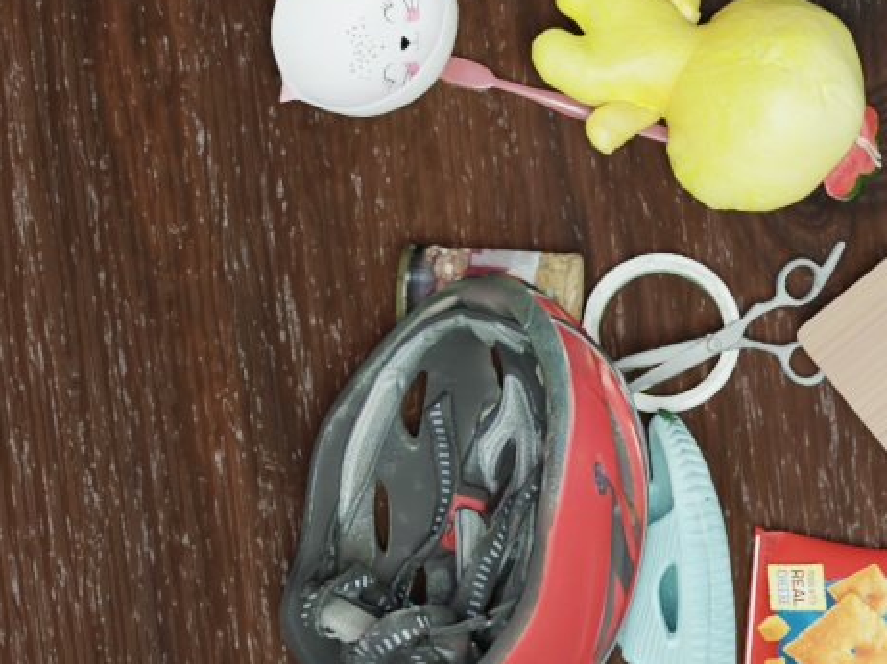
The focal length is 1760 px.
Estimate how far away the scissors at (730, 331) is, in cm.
102.4
